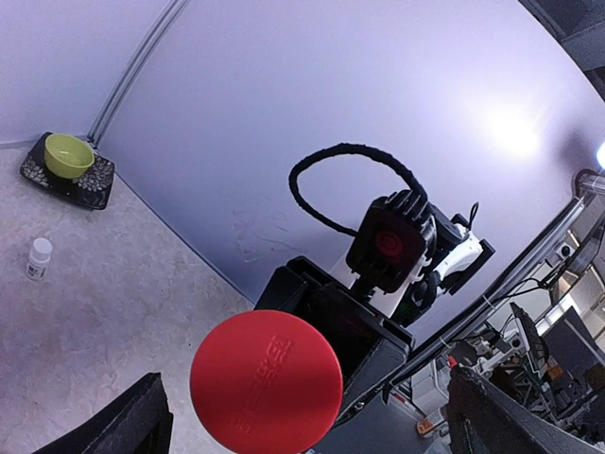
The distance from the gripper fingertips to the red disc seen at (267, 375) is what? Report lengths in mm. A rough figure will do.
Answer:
Estimated at 13 millimeters.
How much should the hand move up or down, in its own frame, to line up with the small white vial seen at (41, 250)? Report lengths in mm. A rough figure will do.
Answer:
Move the gripper 95 millimeters down.
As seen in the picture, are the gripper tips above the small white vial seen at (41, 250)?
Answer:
No.
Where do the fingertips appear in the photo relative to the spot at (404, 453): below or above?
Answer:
In the photo, the fingertips are above the spot at (404, 453).
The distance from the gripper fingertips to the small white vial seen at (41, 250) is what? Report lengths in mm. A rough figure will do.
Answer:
Estimated at 440 millimeters.
